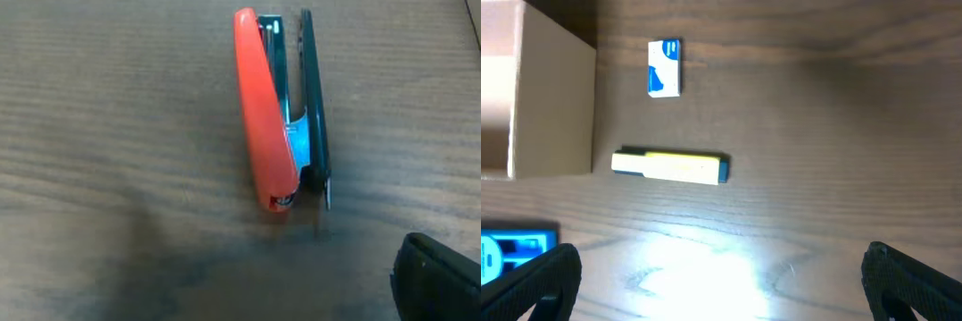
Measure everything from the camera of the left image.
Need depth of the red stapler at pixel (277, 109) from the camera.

18.9 cm

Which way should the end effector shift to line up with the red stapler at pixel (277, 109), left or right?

right

